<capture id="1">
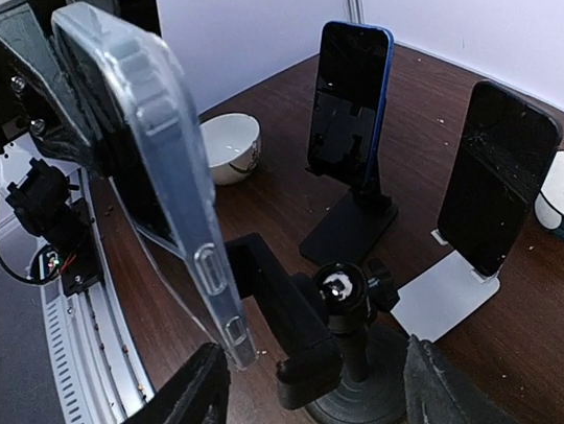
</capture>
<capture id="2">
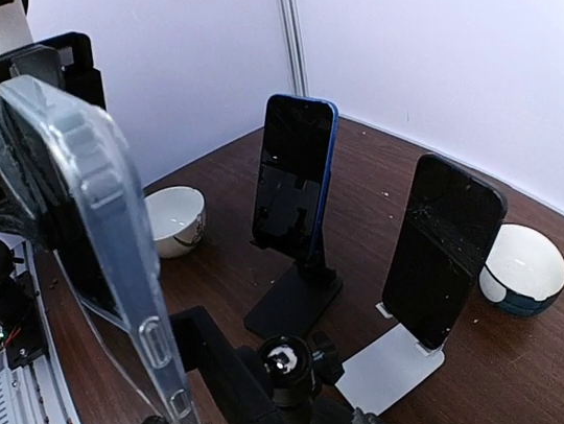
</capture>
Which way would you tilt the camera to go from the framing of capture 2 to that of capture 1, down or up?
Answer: Down.
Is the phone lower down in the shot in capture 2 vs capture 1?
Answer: Yes.
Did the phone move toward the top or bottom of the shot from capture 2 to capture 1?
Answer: Top.
